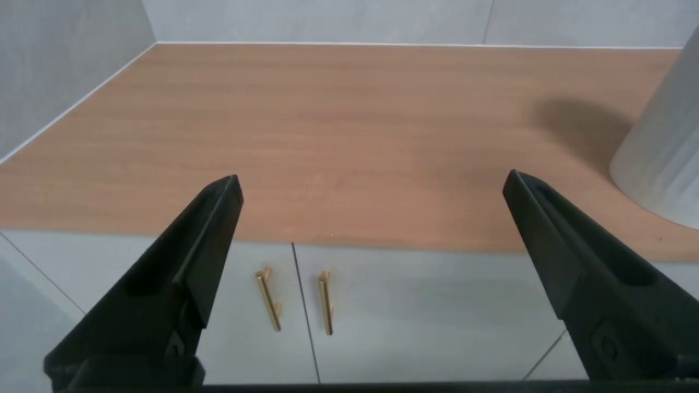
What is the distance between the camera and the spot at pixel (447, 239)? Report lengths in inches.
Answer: Estimated at 15.6 in.
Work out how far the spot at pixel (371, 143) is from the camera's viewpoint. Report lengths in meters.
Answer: Roughly 0.534 m from the viewpoint.
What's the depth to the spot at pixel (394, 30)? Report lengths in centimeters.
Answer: Depth: 82.5 cm.
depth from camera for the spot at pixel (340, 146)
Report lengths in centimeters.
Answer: Around 52.7 cm.
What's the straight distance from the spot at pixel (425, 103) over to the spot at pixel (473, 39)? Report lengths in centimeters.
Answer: Looks like 32.6 cm.
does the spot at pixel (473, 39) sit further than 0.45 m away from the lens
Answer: Yes
